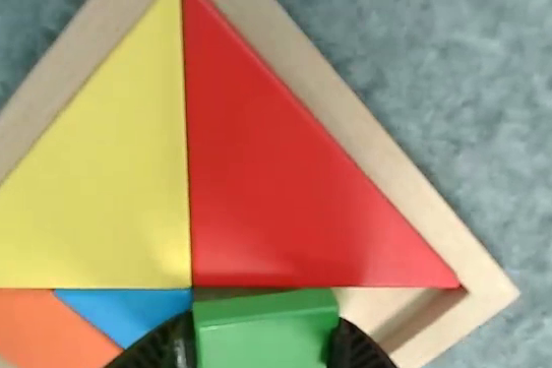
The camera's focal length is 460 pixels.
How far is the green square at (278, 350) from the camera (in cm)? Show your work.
Actual size ≈ 3.2 cm
Opposite edges: (197, 359), (327, 345)
Apparent size = √((327 - 197)² + (359 - 345)²) = 131 px
Depth = focal length · actual size / apparent size = 460 · 3.2 / 131 = 11.2 cm
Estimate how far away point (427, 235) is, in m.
0.11
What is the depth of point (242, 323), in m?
0.11
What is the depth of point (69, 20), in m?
0.10
